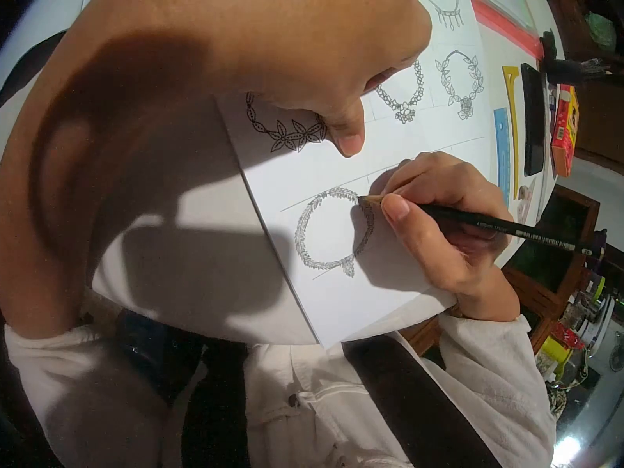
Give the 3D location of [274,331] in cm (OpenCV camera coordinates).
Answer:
(-3.0, 7.7, 17.8)

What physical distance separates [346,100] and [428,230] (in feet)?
0.272

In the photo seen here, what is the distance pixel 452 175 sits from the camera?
0.338ft

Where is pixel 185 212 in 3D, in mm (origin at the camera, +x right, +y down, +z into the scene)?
(-72, -12, 124)

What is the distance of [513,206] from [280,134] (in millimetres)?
319

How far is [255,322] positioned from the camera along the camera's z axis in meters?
0.168

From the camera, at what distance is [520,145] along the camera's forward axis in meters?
0.208

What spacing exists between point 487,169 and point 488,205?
0.433ft

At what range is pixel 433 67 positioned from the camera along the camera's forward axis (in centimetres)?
13.3

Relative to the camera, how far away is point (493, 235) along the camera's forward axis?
0.104 meters

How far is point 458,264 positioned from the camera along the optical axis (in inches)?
4.95

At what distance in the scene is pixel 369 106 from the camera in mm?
134

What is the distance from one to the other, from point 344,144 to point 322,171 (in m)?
0.022

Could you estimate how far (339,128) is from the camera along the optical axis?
123 mm

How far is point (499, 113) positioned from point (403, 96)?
0.147 metres

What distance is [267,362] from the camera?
0.785 ft

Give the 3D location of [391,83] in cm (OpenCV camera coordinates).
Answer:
(5.3, -10.1, 13.2)
